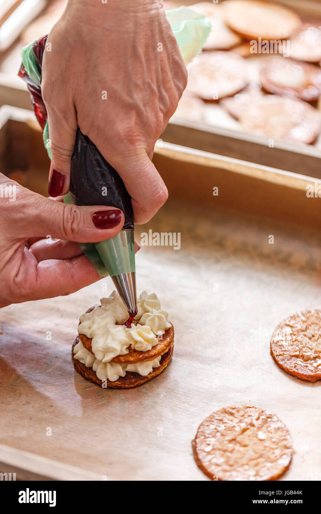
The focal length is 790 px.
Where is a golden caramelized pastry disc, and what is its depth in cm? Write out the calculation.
Location: (122, 380)
Edge pixels: (79, 372), (165, 367)
Size in pixels = √((165 − 79)² + (372 − 367)²) = 86 px
Actual size ≈ 5.8 cm
Depth = focal length × actual size / size in pixels = 790 × 5.8 / 86 = 53.3 cm
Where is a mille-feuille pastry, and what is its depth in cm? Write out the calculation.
Location: (242, 445)
Edge pixels: (191, 444), (291, 446)
Size in pixels = √((291 − 191)² + (446 − 444)²) = 100 px
Actual size ≈ 6.2 cm
Depth = focal length × actual size / size in pixels = 790 × 6.2 / 100 = 49.0 cm
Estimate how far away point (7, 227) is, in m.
0.494
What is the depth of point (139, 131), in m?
0.467
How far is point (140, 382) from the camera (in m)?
0.529
